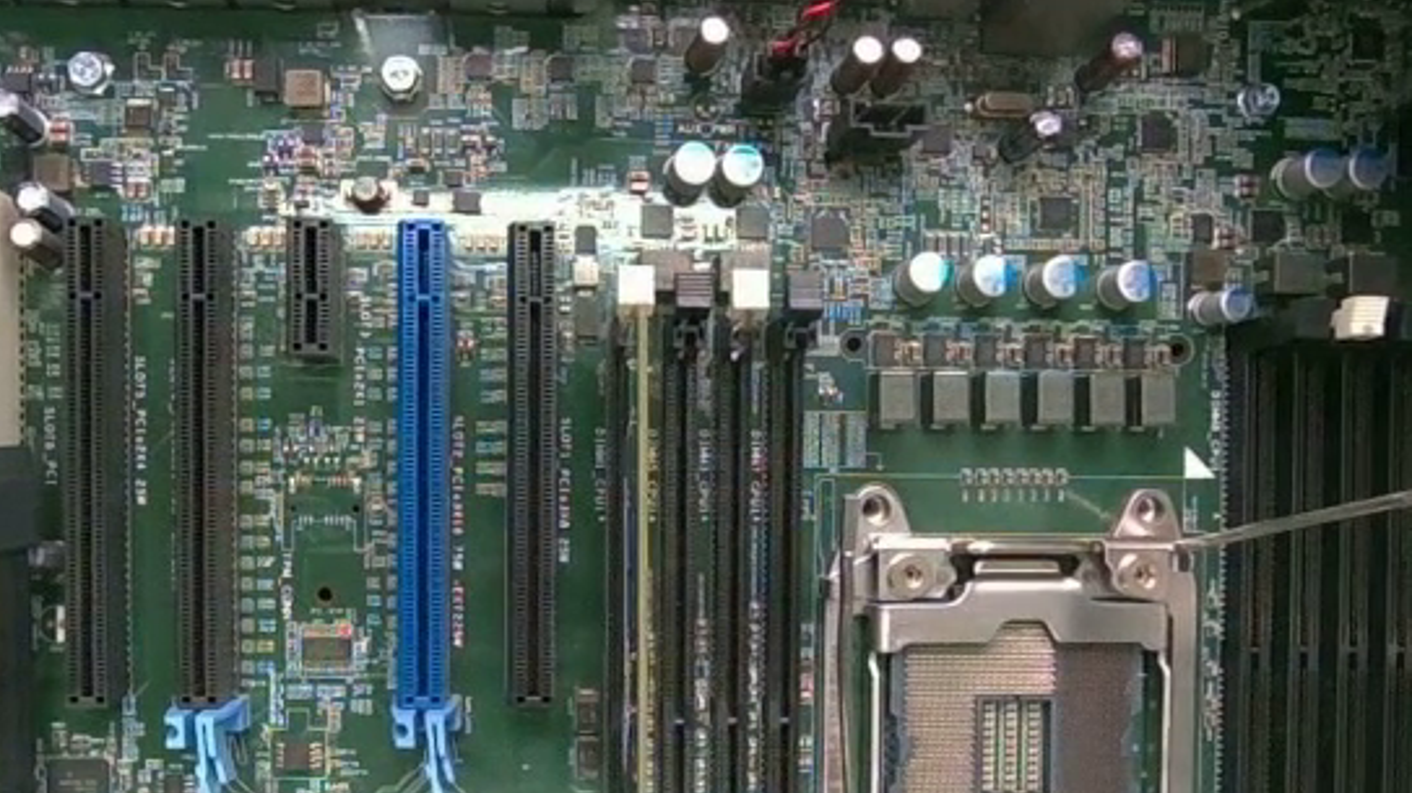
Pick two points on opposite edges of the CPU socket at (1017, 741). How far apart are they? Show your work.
True span ≈ 7.6 cm
Edges: (823, 741), (1194, 741)
Apparent span = 1194 − 823 = 371 px
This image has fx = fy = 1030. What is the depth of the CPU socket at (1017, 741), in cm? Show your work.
Depth = focal length × true span / apparent span = 1030 × 7.6 / 371 = 21.1 cm
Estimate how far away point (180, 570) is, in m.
0.193
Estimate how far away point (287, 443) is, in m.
0.197
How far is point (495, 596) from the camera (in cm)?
19.9
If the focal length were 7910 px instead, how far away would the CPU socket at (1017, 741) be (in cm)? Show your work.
Depth = focal length × true span / apparent span = 7910 × 7.6 / 371 = 162.0 cm
